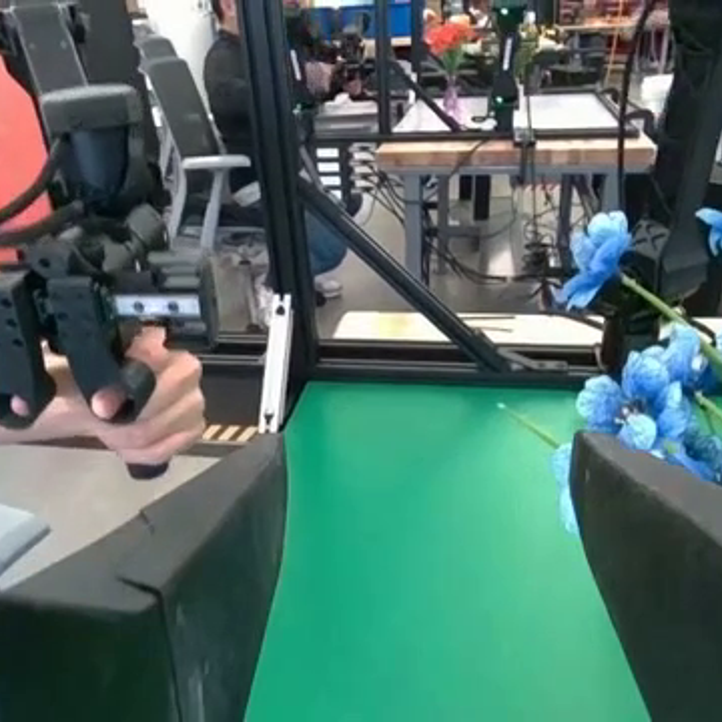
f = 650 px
> Is 400 mm more than the distance from the fingertips to the hand-held grip at column 75, row 329? Answer in JSON.
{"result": true}
